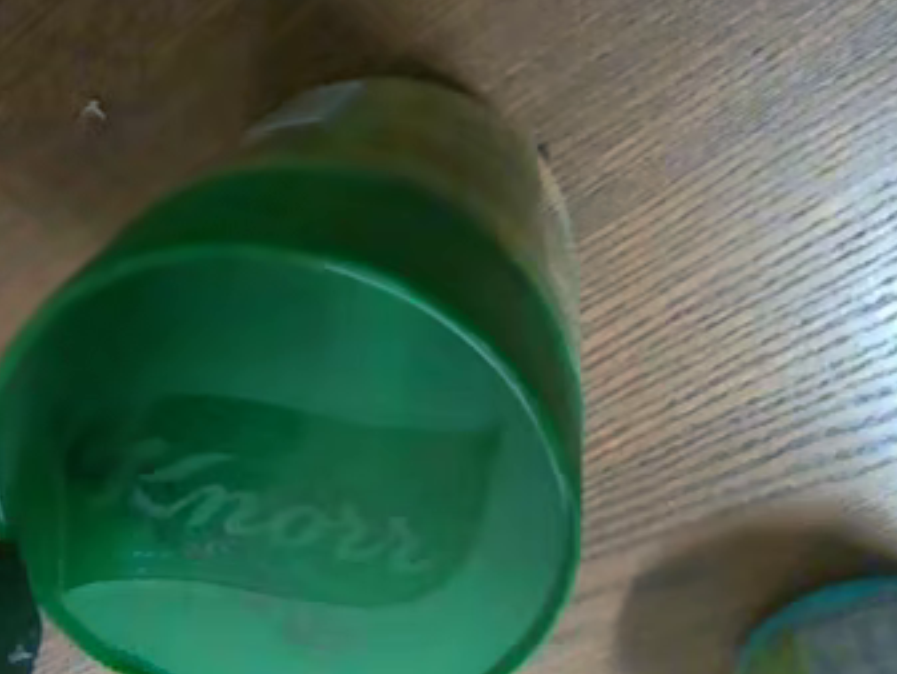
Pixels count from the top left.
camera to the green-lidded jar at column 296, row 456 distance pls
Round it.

roughly 0.09 meters

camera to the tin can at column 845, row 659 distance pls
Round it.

roughly 0.18 meters

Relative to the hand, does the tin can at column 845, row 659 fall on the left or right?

right

